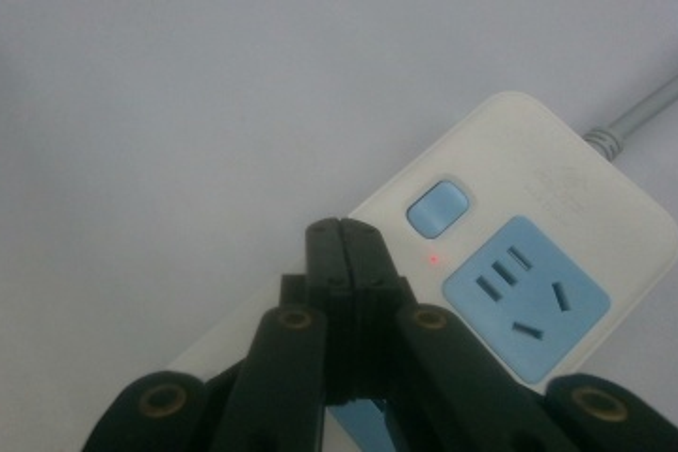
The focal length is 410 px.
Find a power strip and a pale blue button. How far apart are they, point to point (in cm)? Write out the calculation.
Power strip: pixel (533, 243), depth ≈ 11.4 cm
Pale blue button: pixel (437, 209), depth ≈ 11.7 cm
Difference in the image plane ≈ 2.8 cm
Depth difference = 11.7 - 11.4 = 0.3 cm
Total distance = sqrt(difference in the image plane^2 + depth difference^2) = sqrt(2.8^2 + 0.3^2) = 2.8 cm
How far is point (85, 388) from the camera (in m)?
0.13
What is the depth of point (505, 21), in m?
0.17
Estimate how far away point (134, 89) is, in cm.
15.9
